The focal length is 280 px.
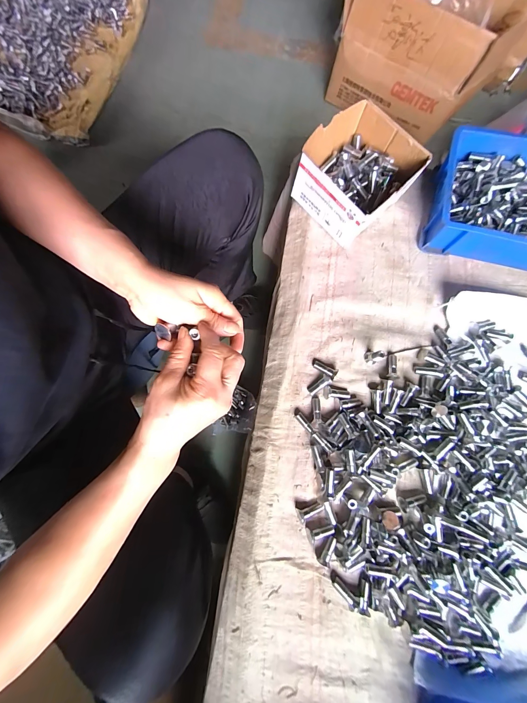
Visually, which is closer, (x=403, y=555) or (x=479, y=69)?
(x=403, y=555)

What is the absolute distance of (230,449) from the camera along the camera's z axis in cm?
68.0

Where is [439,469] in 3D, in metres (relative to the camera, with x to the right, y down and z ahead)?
(0.239, 0.160, 0.393)

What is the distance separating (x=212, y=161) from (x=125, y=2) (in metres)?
1.19

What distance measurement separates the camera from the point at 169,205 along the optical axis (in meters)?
0.36

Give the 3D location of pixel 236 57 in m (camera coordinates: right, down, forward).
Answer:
(-0.099, -1.059, 0.982)

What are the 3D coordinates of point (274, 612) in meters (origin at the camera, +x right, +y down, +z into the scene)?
(0.013, 0.329, 0.361)

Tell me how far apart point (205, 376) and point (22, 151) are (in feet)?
0.85

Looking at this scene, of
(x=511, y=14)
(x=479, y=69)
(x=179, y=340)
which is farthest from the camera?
(x=511, y=14)

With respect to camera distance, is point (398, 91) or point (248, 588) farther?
point (398, 91)

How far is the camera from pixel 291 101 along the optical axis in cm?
91.9

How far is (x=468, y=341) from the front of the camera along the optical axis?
1.432 feet

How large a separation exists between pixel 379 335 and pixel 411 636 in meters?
0.39

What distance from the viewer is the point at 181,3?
1002mm

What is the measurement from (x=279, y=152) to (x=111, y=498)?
3.125ft

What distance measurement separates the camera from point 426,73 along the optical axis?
727mm

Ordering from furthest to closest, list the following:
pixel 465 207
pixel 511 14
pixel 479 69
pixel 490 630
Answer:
pixel 511 14 → pixel 479 69 → pixel 465 207 → pixel 490 630

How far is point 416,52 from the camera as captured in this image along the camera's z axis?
2.312 ft

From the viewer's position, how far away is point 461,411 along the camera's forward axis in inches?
15.51

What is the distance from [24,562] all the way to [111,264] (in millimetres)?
256

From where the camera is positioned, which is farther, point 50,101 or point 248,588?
point 50,101

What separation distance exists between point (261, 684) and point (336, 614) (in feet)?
0.39

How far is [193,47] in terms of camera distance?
3.223 feet
